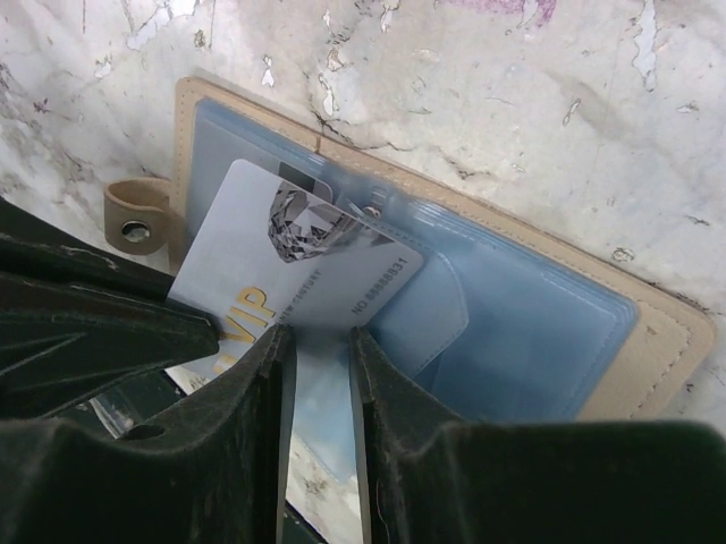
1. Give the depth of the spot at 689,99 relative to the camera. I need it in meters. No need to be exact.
About 0.09 meters
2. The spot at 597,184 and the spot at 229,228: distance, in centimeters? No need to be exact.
About 9 centimeters
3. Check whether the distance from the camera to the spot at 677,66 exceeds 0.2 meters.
No
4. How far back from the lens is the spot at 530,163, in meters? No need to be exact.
About 0.11 meters
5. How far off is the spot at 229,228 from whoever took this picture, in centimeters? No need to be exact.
About 13 centimeters
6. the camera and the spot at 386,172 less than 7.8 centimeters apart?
No
